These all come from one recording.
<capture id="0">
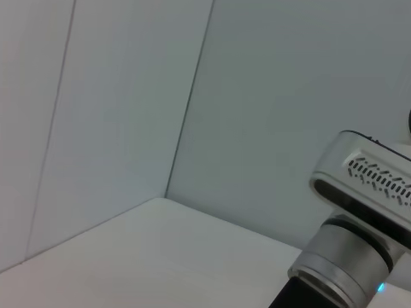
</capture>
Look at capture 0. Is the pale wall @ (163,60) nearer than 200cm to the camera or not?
yes
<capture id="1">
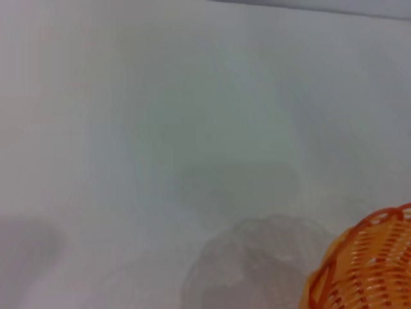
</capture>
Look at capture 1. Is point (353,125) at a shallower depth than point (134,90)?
no
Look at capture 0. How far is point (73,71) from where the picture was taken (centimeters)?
The z-distance from the camera to point (73,71) is 63.5cm.
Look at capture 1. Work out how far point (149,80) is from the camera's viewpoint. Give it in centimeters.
Relative to the camera, point (149,80) sits at a depth of 32.4cm.
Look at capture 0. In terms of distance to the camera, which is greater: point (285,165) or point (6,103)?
Between point (285,165) and point (6,103), the object deeper in the scene is point (285,165).
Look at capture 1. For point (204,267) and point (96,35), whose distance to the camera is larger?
Depth comparison of point (204,267) and point (96,35): the farther is point (96,35).
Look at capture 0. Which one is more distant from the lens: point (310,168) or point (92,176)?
Checking point (310,168) against point (92,176), the farther from the camera turns out to be point (310,168).
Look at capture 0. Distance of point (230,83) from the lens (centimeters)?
The photo places point (230,83) at a depth of 97.2cm.
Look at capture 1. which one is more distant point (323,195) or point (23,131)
In terms of distance to the camera, between point (323,195) and point (23,131) the larger belongs to point (323,195).
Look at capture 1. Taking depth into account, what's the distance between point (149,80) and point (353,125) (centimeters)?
Measured in 3D, the distance from point (149,80) to point (353,125) is 23.5cm.
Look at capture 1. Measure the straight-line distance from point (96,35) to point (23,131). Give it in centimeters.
Measured in 3D, the distance from point (96,35) to point (23,131) is 10.9cm.
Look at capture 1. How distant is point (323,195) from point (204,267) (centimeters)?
The distance of point (204,267) from point (323,195) is about 14.6cm.
